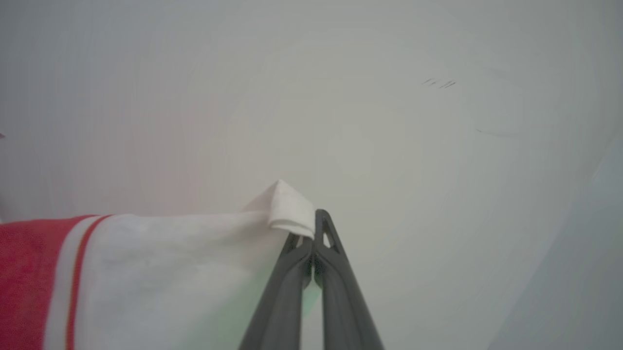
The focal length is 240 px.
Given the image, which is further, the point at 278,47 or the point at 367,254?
the point at 367,254

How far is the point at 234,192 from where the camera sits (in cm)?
29.9

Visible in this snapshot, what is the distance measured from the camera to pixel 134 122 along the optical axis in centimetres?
28.8

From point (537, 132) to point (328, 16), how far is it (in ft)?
1.02

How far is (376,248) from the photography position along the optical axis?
345 mm

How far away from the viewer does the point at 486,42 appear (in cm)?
29.9

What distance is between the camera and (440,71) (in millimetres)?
300

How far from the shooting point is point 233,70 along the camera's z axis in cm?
29.7

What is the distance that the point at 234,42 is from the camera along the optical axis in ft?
0.96

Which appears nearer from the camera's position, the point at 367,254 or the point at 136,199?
the point at 136,199

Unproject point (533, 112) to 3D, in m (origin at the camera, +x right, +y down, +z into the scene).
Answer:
(0.293, -0.108, 0.305)

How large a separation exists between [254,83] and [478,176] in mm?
314

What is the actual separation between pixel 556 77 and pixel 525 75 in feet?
0.17

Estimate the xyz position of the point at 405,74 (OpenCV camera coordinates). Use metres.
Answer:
(0.118, -0.151, 0.300)

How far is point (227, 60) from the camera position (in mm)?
296

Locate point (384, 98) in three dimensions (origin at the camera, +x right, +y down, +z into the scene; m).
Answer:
(0.092, -0.120, 0.302)

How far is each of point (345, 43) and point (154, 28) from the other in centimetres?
24.0

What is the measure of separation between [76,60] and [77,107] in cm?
5.6

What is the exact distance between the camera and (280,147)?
308 millimetres

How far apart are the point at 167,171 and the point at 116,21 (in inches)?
7.90

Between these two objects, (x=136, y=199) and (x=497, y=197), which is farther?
(x=497, y=197)
